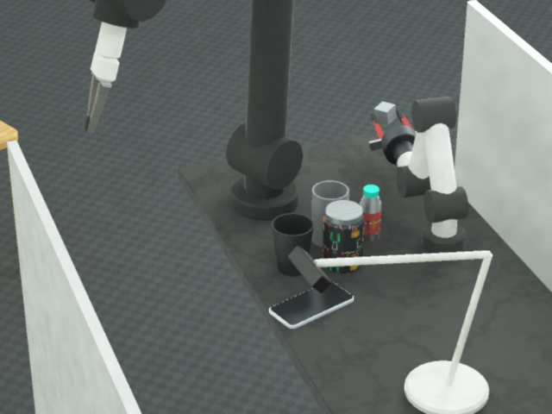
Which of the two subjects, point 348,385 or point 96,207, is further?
point 96,207

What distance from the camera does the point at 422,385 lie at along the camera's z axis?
8.283ft

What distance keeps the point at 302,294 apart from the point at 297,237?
10.7 cm

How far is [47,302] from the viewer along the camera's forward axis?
2884 millimetres

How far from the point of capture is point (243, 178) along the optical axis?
3081 mm

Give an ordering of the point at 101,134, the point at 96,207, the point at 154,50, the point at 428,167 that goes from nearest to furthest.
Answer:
the point at 428,167, the point at 96,207, the point at 101,134, the point at 154,50

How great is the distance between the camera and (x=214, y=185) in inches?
123.03

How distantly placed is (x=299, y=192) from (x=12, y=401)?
1.108 m

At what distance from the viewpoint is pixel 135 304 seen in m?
4.119

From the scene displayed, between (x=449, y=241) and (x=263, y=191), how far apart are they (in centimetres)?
39.7

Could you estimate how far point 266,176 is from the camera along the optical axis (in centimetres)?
293.8

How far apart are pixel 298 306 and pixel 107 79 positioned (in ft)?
1.832

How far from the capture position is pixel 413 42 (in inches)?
219.15

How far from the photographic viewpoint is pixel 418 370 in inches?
100.75

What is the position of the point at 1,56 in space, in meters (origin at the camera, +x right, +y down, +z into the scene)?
(-1.017, -0.557, 5.453)

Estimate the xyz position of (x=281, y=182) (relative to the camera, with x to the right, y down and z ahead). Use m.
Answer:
(0.011, -0.050, 2.981)

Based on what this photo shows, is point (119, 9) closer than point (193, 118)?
Yes

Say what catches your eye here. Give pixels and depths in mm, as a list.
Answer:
- jar [342,233]: 2789 mm
- block [385,113]: 3165 mm
